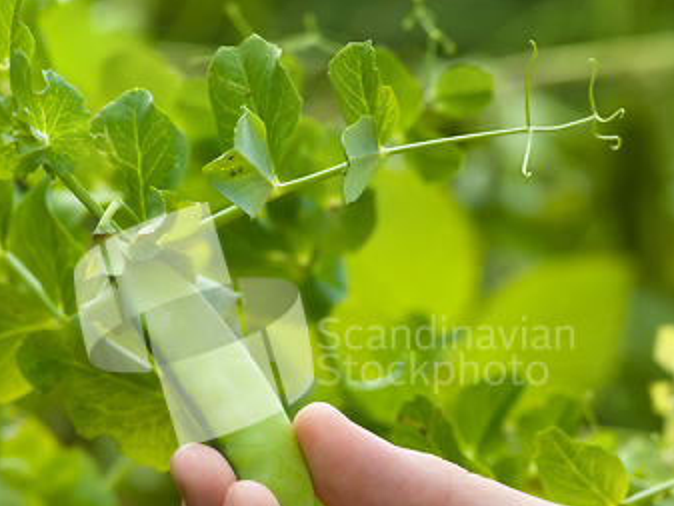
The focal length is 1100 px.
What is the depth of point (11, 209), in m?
0.28
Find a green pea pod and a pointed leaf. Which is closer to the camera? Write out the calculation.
Green pea pod: pixel (225, 397), depth ≈ 22.7 cm
Pointed leaf: pixel (103, 397), depth ≈ 25.4 cm
Compare the depths: 22.7 < 25.4
Closer: green pea pod
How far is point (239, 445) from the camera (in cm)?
22.9
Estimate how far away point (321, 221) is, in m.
0.30
